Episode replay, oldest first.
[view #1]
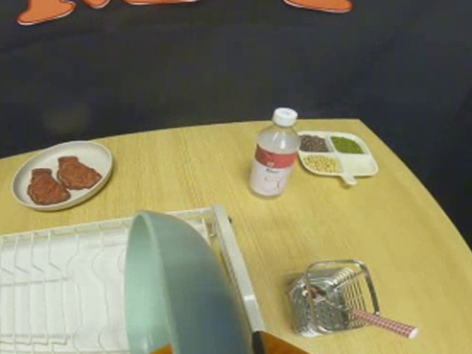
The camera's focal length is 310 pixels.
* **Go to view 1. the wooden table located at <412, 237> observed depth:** 474 millimetres.
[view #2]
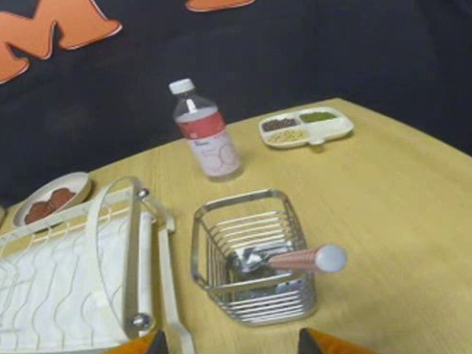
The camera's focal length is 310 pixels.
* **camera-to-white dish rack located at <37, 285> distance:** 348 millimetres.
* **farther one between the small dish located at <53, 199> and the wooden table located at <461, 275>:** The small dish.
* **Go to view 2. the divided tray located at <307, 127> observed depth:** 525 millimetres.
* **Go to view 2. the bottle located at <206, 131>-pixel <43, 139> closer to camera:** The bottle located at <206, 131>.
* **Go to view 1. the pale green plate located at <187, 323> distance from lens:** 87 millimetres.
